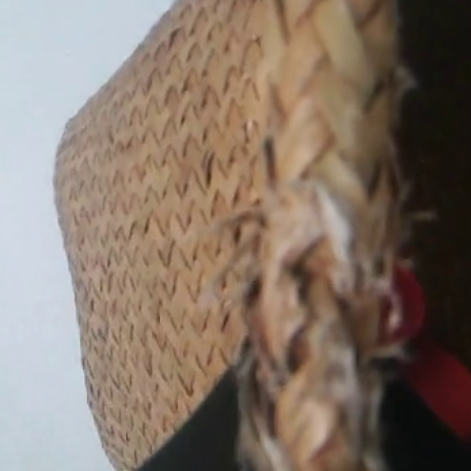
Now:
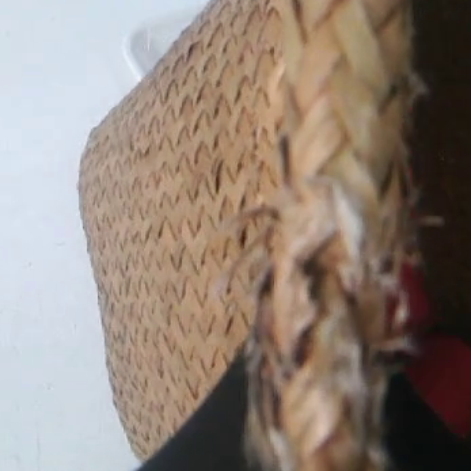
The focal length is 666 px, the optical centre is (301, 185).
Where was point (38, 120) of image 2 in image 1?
[22, 189]
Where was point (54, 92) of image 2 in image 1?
[38, 163]
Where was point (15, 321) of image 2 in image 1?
out of view
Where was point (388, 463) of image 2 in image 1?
on the gripper
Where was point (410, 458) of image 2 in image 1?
on the gripper
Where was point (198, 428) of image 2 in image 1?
on the gripper
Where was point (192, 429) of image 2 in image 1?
on the gripper
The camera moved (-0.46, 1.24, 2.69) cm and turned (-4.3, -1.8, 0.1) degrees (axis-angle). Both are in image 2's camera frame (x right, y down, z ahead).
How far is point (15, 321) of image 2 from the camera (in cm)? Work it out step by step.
Match in image 1: out of view, so can't triangulate
Depth by eye ≈ 39.5 cm
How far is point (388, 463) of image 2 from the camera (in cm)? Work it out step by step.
Match in image 1: it moves with the camera, so can't triangulate
Depth by eye ≈ 7.2 cm
